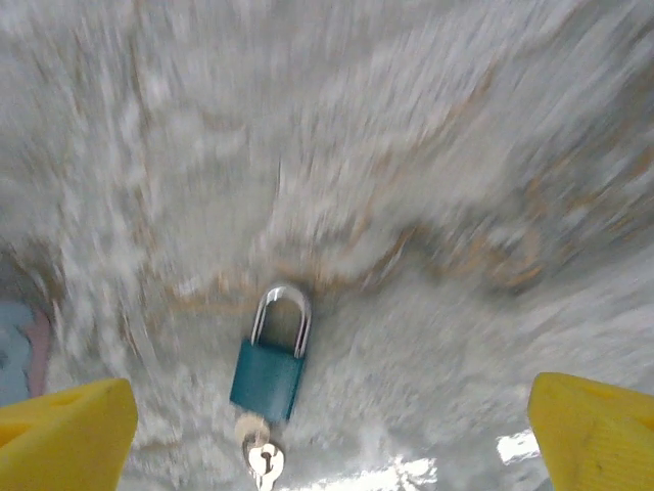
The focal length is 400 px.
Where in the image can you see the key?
(263, 457)

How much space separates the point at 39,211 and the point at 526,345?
20.2 centimetres

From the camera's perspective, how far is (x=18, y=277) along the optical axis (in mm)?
173

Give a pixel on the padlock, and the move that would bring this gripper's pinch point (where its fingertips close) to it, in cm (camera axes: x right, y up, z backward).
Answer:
(268, 381), offset (-2.3, -1.3, -5.0)

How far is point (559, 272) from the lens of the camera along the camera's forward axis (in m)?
0.14

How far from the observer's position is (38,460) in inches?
2.56

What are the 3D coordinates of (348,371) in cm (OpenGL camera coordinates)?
(0.8, -4.7, -14.9)

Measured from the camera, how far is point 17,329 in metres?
0.17

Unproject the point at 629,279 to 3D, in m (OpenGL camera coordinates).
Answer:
(0.100, -0.011, -0.131)

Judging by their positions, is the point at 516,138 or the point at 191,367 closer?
the point at 516,138

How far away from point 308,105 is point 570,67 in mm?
90

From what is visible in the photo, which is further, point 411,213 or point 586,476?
point 411,213

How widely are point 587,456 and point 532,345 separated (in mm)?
66

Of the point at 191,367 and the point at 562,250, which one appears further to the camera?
the point at 191,367

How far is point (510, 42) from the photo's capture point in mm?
135

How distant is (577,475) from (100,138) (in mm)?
189

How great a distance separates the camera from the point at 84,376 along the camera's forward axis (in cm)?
16.9

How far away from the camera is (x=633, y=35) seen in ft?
0.42

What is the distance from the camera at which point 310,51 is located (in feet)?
0.48
